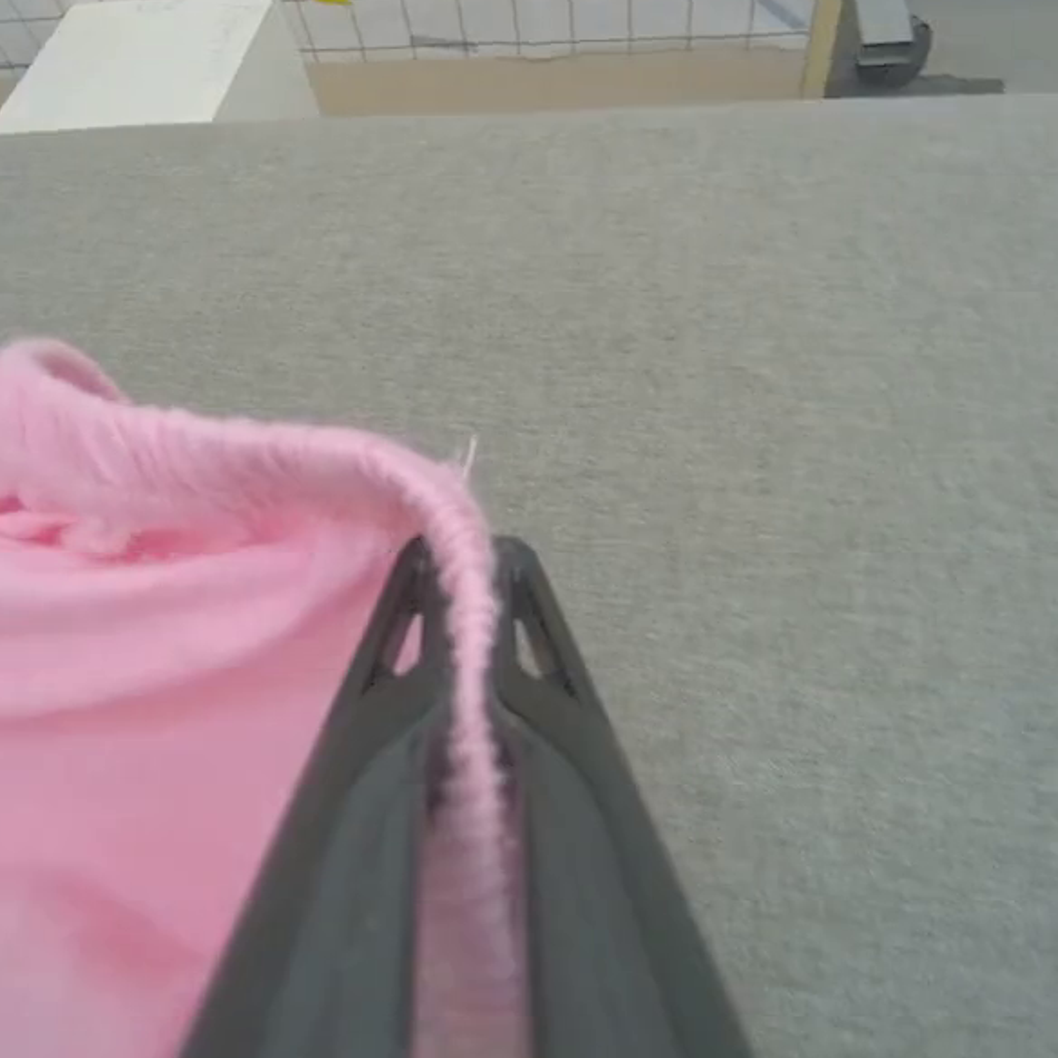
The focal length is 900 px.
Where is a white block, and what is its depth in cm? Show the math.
Position in the image: (149, 60)
Opposite edges: (28, 67), (298, 53)
Size in the image = √((298 - 28)² + (67 - 53)²) = 270 px
Physical size ≈ 24.3 cm
Depth = focal length × physical size / size in the image = 900 × 24.3 / 270 = 81.0 cm
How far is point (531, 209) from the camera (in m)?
0.28
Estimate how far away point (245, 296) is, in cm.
27.6
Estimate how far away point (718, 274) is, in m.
0.25
